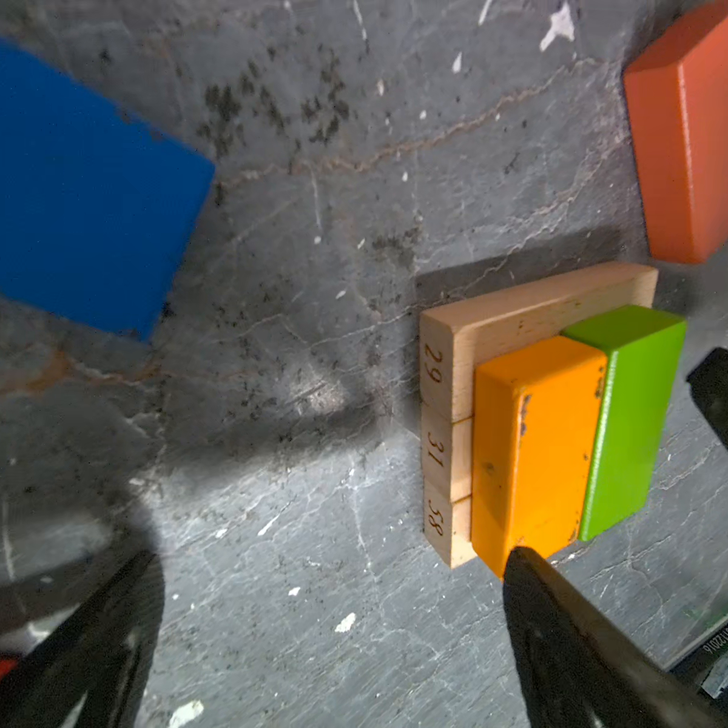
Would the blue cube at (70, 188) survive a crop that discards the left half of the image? no
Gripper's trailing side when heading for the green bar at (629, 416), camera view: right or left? left
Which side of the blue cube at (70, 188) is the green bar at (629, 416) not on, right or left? left
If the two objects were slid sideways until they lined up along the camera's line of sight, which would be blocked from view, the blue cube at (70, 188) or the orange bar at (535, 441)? the orange bar
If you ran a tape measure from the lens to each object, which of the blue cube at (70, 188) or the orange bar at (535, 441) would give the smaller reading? the blue cube
